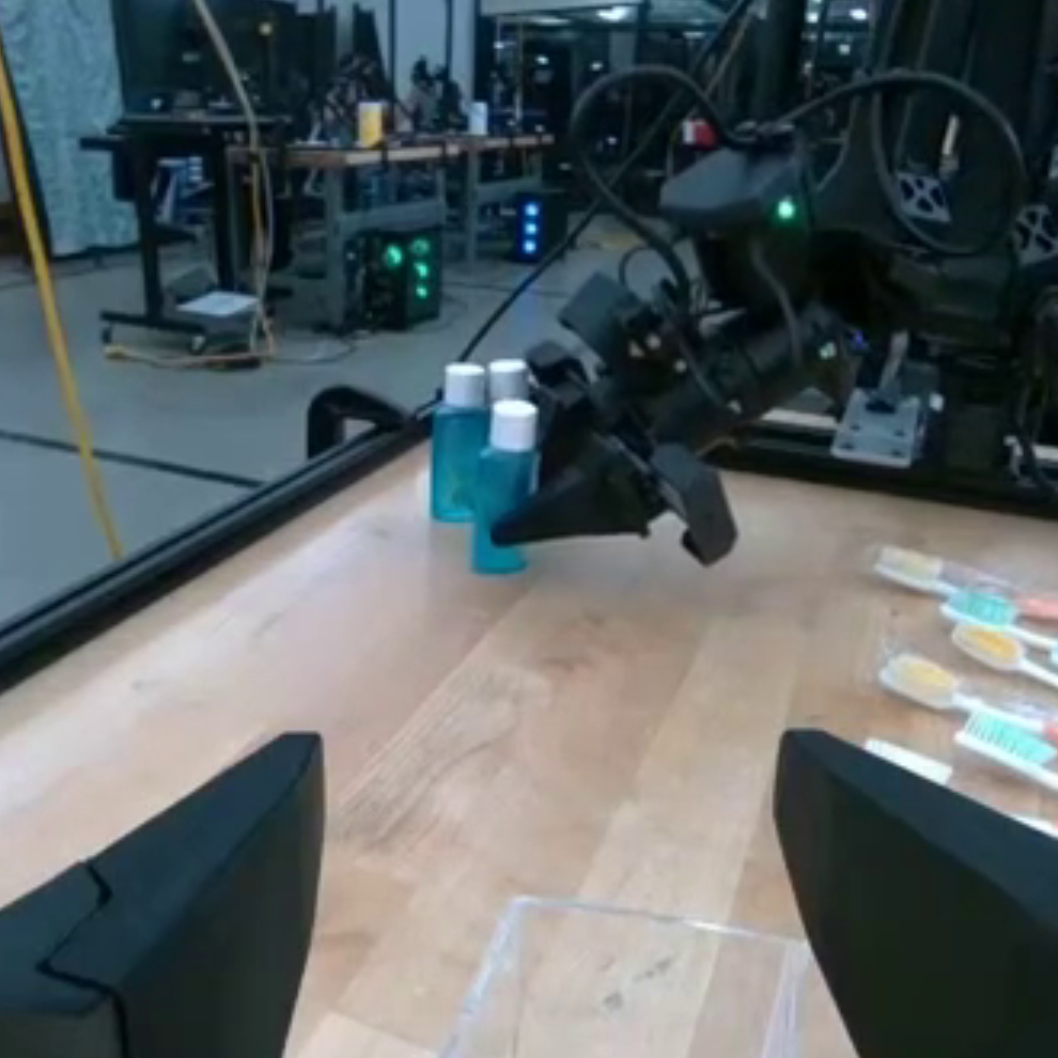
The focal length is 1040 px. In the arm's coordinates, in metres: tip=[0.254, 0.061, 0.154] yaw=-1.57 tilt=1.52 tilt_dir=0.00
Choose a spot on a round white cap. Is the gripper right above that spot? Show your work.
Round white cap: pixel (514, 431)
Going straight down, the gripper lands: below the image
Gap right in the image: about 0.022 m
Gap up in the image: about 0.420 m
Image right, in the arm's axes = (cos(yaw), sin(yaw)) = (cos(-1.57), sin(-1.57)) = (0.001, -1.000)
Image up, in the arm's axes = (-sin(yaw), cos(yaw)) = (1.000, 0.001)
Move = gap right * image right + gap up * image up = 0.022 * (0.001, -1.000) + 0.420 * (1.000, 0.001) = (0.420, -0.022) m
Target = tip + move = (0.254, 0.061) + (0.420, -0.022) = (0.674, 0.039) m
Distance to move = sqrt(0.420^2 + (-0.022)^2) = 0.421 m
Lined up (within 0.02 m)? 0.421 >= 0.02, so no
